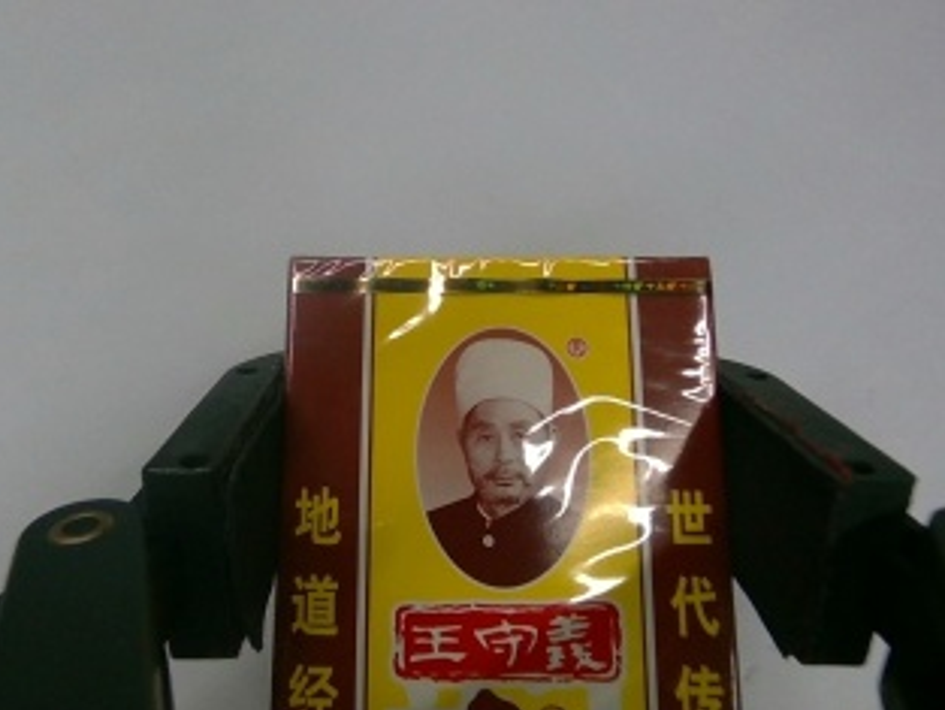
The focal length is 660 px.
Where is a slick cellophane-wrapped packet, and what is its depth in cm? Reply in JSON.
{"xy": [505, 575], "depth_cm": 8.1}
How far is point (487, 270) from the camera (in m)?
0.090
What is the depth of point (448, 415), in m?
0.086
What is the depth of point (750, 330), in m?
0.147
